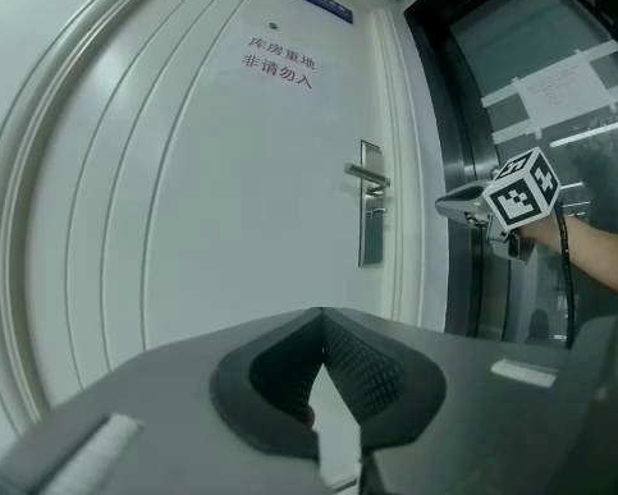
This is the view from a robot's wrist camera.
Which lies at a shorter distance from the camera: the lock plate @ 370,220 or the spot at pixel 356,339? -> the spot at pixel 356,339
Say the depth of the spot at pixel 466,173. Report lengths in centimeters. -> roughly 52.1 centimeters
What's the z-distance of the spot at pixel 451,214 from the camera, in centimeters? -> roughly 26.8 centimeters
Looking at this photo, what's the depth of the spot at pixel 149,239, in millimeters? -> roughly 288 millimeters
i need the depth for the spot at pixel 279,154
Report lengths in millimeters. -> roughly 372 millimeters
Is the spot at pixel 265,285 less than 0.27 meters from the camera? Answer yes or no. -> no
